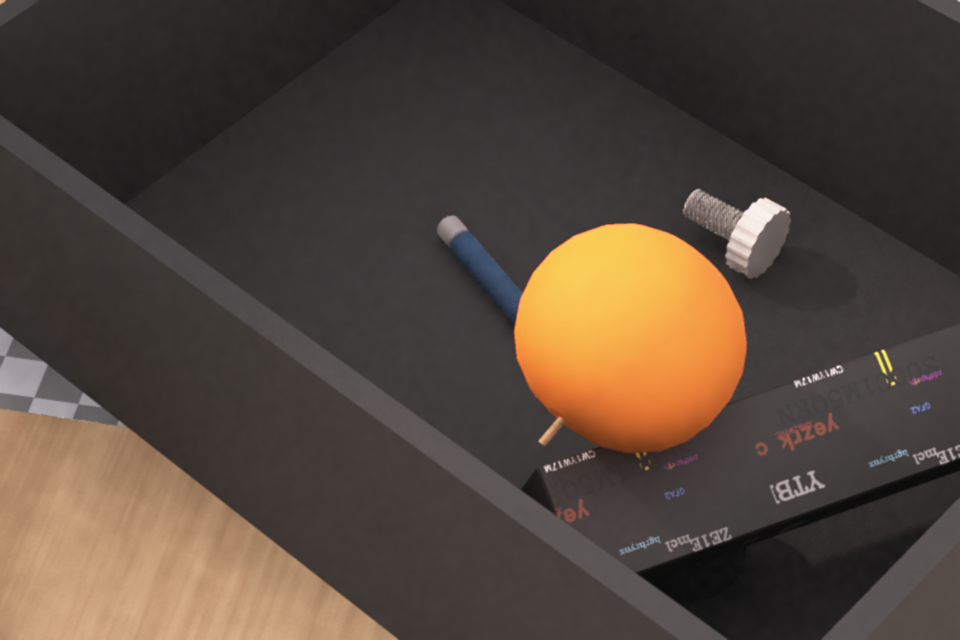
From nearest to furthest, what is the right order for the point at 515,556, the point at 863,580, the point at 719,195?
the point at 515,556 → the point at 863,580 → the point at 719,195

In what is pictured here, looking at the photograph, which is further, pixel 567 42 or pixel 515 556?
pixel 567 42

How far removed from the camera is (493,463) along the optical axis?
85.4cm

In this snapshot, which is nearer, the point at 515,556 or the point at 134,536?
the point at 515,556

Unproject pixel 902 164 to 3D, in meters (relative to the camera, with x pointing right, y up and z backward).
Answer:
(0.154, 0.057, -0.887)

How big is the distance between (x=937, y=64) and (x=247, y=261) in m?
0.27

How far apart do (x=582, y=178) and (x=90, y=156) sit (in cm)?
18.8

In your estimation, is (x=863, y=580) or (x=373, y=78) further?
(x=373, y=78)

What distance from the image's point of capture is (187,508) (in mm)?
850

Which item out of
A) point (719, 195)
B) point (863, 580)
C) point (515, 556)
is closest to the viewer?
point (515, 556)

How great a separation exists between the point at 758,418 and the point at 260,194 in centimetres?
25.4

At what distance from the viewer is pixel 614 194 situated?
3.071 feet

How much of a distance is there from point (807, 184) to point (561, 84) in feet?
0.36

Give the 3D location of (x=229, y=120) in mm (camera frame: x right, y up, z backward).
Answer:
(-99, 79, -965)

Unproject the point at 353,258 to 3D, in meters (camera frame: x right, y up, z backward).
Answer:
(-0.048, 0.023, -0.919)

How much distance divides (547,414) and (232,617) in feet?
0.44

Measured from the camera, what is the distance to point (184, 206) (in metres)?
0.94

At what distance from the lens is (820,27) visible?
0.87 metres

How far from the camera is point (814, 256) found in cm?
91.2

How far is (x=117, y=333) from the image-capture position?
827 millimetres

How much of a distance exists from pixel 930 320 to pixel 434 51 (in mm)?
236

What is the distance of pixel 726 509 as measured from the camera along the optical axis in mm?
765

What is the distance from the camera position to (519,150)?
953 millimetres
